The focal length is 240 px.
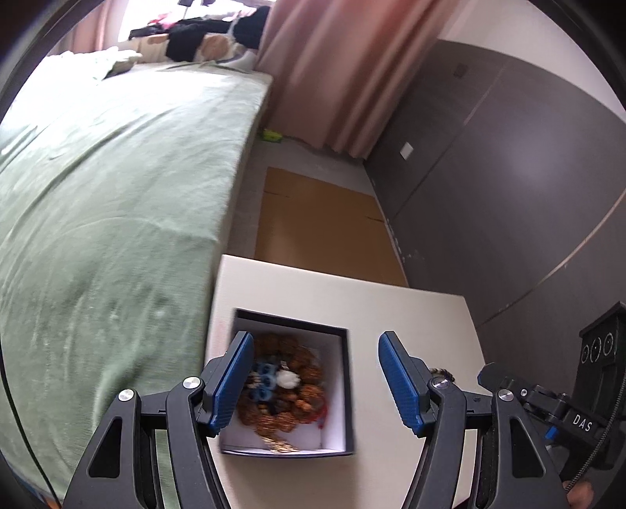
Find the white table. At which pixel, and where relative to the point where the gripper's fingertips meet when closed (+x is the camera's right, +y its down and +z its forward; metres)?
(352, 298), offset (0.051, 0.000, 0.188)

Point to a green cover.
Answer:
(98, 196)

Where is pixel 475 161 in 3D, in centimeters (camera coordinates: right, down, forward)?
(65.4, -45.1, 74.6)

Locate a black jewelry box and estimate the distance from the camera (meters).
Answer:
[347,392], 0.186 meters

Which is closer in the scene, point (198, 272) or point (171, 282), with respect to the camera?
point (171, 282)

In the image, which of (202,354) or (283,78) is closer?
(202,354)

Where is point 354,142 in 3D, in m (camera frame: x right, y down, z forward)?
(0.273, -0.890, 1.477)

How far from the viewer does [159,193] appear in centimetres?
29.4

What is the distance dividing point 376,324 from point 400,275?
84.9 cm

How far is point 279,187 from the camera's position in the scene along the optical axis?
1143 millimetres

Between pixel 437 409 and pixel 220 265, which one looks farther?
pixel 220 265

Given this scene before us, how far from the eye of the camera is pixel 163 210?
27.9 centimetres

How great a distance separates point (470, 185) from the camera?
0.779 metres

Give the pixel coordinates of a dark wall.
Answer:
(509, 176)

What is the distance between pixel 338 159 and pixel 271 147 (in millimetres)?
491

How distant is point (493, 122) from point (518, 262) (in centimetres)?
58.9

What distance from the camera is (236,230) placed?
891mm

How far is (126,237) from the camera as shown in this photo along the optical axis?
0.768 feet

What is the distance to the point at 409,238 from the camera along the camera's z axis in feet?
3.658

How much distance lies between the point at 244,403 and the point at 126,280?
18.3 centimetres

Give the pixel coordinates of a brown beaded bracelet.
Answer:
[305, 392]

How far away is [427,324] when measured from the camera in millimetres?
342
